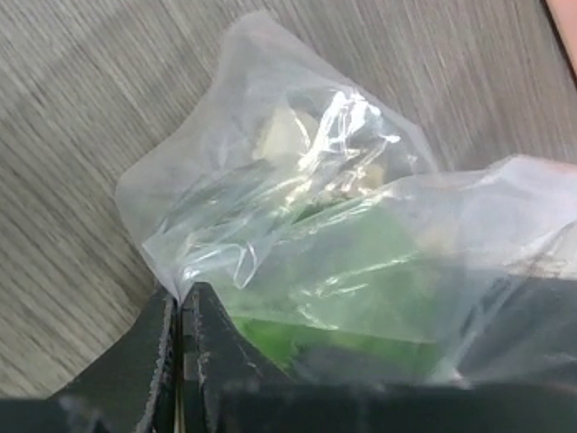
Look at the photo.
Give the depth of the point at column 375, row 62 relative to the camera. Use meters. Number only. 0.283
Please report the distance between the lens and the point at column 219, row 238. Use meters. Number only. 0.201
Distance of the point at column 271, row 37 from the lens? Use meters. Number only. 0.231
